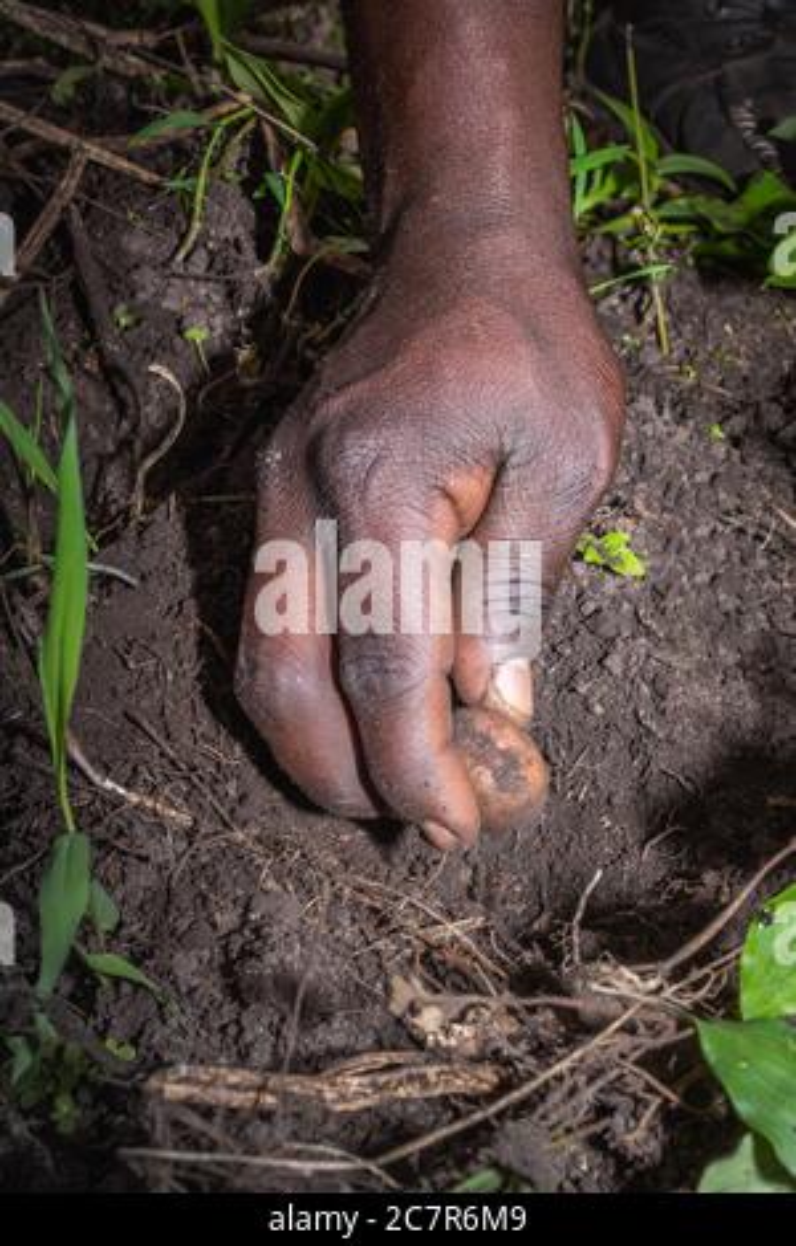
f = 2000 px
The blade of grass at (67, 616) appears at a camera distance of 18.4 inches.
From the lens, the potato tuber at (500, 767) is about 20.7 inches away.
The distance between the lens and the spot at pixel (563, 1011) is 19.3 inches.
